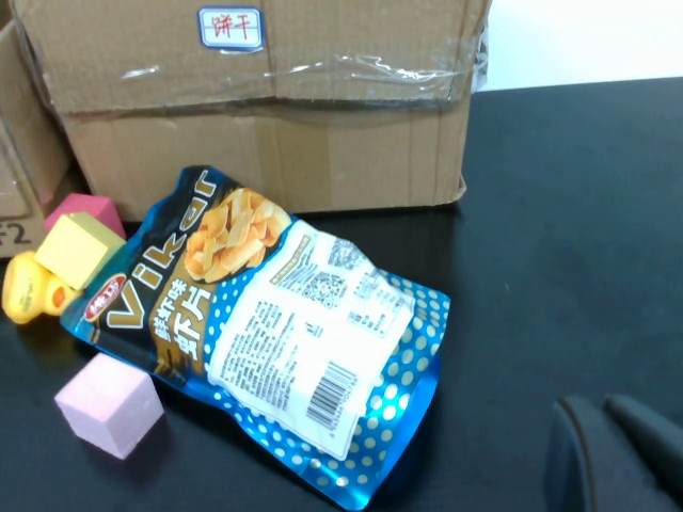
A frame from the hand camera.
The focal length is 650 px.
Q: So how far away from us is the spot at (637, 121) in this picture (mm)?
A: 612 millimeters
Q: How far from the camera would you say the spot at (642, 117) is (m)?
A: 0.62 meters
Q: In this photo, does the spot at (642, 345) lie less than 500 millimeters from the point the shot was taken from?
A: yep
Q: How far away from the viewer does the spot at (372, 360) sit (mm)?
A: 306 millimeters
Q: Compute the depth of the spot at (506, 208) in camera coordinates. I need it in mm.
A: 516 millimeters
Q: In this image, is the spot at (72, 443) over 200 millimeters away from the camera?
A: yep
